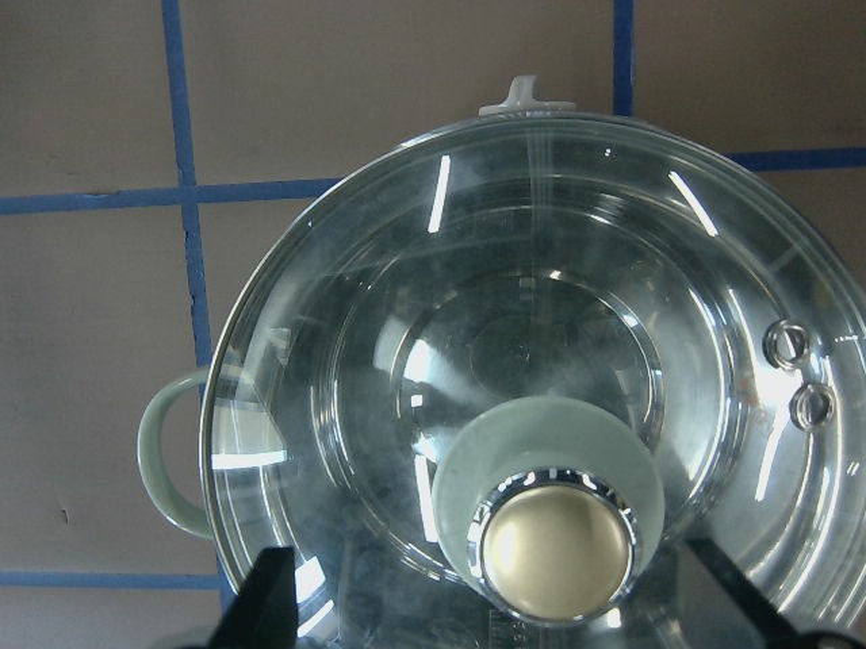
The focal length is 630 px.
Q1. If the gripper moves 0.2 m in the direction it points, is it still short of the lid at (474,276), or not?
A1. Nope

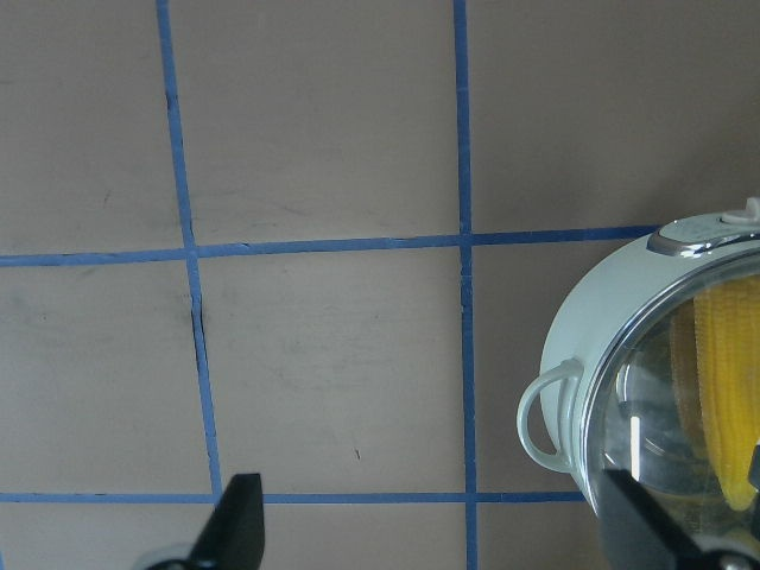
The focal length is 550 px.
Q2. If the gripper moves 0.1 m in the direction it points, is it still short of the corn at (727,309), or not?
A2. Yep

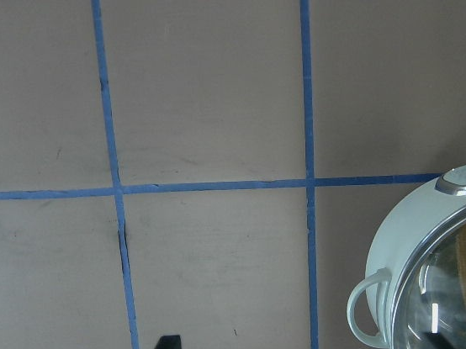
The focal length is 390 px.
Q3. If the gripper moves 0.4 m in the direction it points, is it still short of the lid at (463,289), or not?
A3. Nope

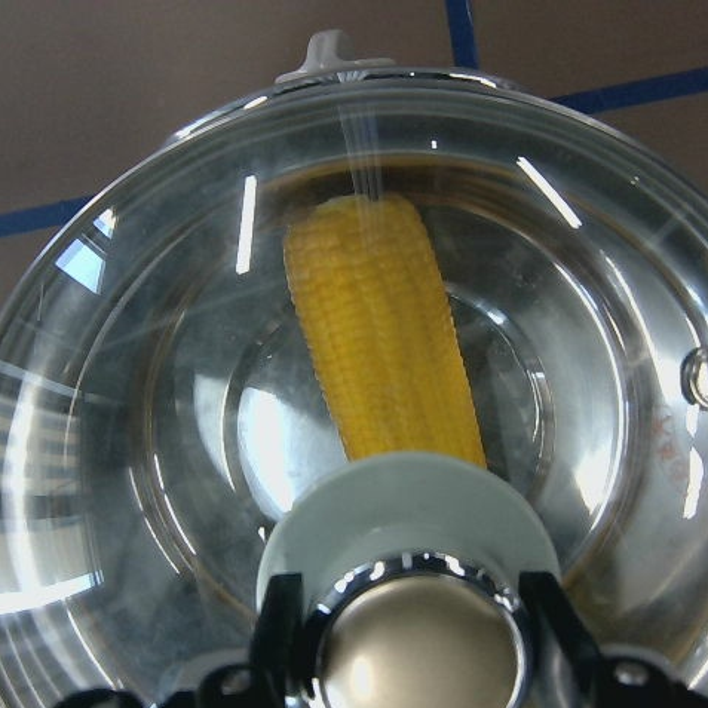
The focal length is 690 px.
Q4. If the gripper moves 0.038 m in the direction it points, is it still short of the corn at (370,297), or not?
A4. Yep

